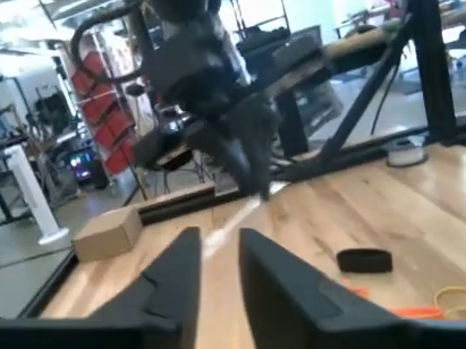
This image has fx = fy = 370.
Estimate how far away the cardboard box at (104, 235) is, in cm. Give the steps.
Real span ≈ 13.0 cm
Endpoints: (74, 244), (140, 225)
Apparent span = √((140 - 74)² + (244 - 225)²) = 69 px
Distance from the camera = focal length · real span / apparent span = 370 · 13.0 / 69 = 69.7 cm
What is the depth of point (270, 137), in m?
0.305
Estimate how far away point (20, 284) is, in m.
2.657
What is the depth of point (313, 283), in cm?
7.1
